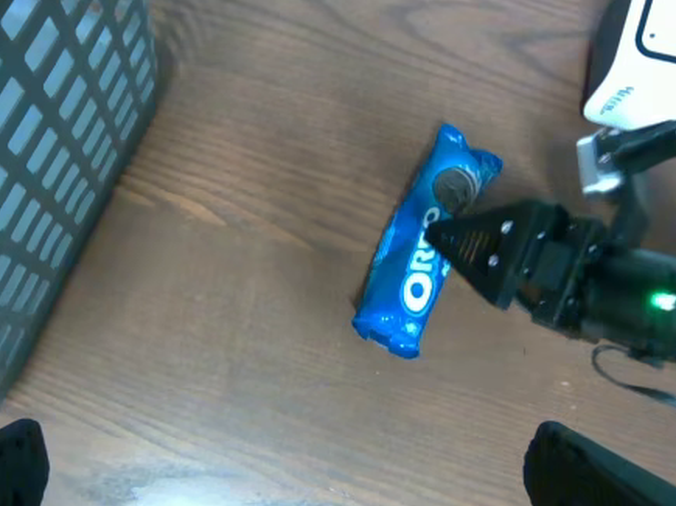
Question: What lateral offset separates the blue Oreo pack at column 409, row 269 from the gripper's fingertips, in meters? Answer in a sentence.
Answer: To be in line with the blue Oreo pack at column 409, row 269, the fingertips should slide 0.095 metres to the right.

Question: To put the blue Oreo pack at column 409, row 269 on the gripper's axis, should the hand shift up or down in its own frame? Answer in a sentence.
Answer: To aim directly at the blue Oreo pack at column 409, row 269, the end effector must shift, in its own frame, down.

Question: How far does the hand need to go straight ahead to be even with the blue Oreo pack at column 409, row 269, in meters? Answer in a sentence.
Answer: Only counting the approach direction, the blue Oreo pack at column 409, row 269 is forward of the fingertip plane by 0.272 metres.

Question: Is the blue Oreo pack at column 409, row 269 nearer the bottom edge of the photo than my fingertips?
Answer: No.

